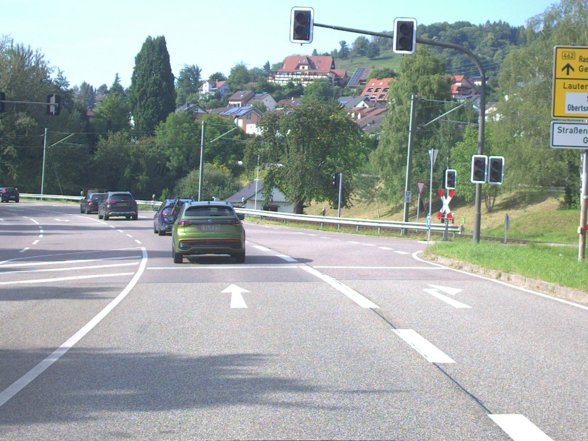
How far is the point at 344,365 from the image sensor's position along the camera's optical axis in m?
11.6

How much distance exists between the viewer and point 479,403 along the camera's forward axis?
953 centimetres

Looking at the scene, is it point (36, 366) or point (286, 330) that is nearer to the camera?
point (36, 366)

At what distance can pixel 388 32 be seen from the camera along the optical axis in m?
35.6

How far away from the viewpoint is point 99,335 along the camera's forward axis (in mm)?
13928

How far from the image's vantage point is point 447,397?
969cm

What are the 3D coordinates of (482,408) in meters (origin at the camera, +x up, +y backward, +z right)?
(-1.38, -9.34, 1.40)

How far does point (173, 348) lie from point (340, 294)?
7.37 metres

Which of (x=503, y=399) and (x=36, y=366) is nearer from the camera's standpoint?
(x=503, y=399)

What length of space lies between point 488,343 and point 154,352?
11.9 feet

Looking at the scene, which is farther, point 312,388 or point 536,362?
point 536,362

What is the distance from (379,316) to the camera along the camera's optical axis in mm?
16246

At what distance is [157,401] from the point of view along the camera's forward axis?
31.2 ft

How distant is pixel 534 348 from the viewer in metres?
13.1

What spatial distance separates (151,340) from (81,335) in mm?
841

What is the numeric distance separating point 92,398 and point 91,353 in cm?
288

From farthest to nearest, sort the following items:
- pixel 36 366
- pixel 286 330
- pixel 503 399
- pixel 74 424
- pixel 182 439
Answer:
pixel 286 330
pixel 36 366
pixel 503 399
pixel 74 424
pixel 182 439

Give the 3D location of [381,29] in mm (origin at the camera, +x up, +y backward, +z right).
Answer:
(5353, -35481, 2461)

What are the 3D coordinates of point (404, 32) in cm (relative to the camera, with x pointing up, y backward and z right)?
(522, -3520, 310)

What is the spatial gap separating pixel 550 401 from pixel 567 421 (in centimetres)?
87

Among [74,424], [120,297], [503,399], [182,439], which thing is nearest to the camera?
[182,439]

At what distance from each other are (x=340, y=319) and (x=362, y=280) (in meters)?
7.58

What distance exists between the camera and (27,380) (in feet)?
34.2
